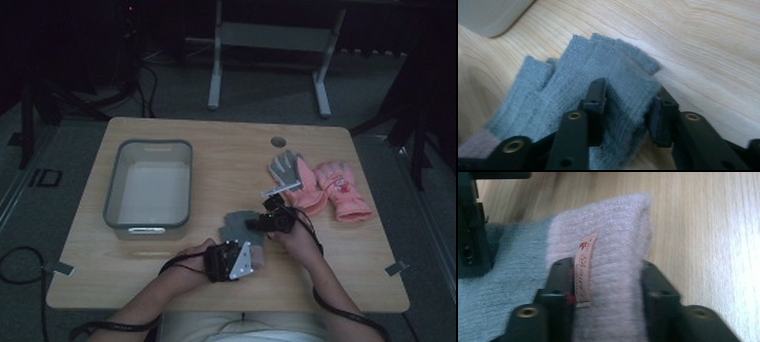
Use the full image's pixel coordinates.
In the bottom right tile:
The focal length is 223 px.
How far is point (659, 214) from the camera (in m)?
0.131
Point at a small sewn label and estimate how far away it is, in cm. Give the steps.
Location: (584, 267)
Opposite edges: (581, 307), (586, 236)
Span in pixels = √((586 - 581)² + (307 - 236)²) = 71 px
Real span ≈ 3.3 cm
Distance = focal length × real span / span in pixels = 223 × 3.3 / 71 = 10.4 cm
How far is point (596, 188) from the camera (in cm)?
15.7
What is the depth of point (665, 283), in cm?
8.0
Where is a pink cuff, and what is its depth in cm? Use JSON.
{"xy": [614, 250], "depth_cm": 9.3}
